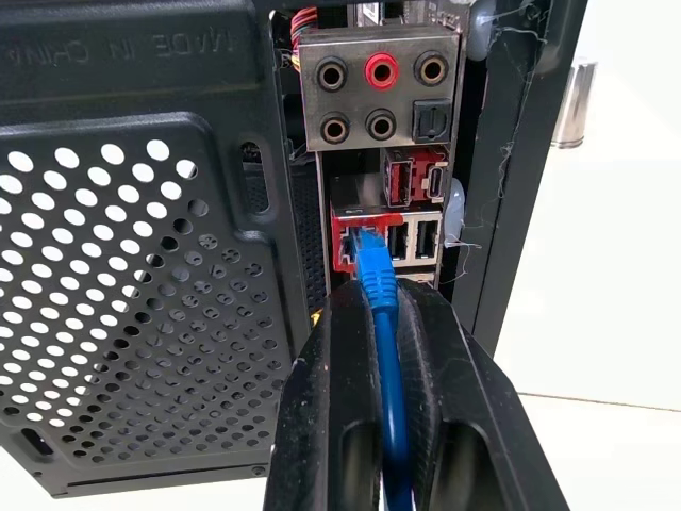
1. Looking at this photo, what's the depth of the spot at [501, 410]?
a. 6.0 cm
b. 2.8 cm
a
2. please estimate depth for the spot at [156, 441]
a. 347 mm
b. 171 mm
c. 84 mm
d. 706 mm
b
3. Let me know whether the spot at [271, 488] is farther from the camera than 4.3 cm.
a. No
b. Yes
b
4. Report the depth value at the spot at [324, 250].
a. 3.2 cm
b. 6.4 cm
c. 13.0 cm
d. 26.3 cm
c
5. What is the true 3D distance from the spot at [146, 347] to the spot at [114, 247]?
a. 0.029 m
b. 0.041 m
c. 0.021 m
b
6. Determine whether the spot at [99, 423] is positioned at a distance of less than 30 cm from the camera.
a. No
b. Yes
b
